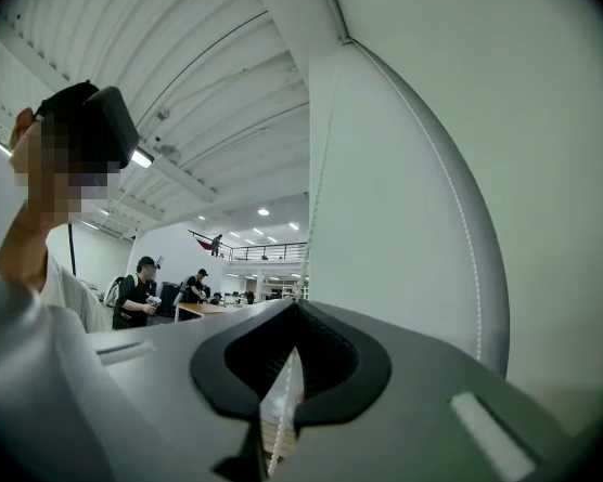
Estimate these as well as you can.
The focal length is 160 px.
| farther from viewpoint the point at column 194, row 108 vs the point at column 248, row 159 | The point at column 248, row 159 |
| the point at column 259, row 117 depth value | 1050 millimeters |
| the point at column 180, row 125 or the point at column 240, row 202 farther away | The point at column 240, row 202 |
| the point at column 208, row 133 depth value | 1158 millimeters |
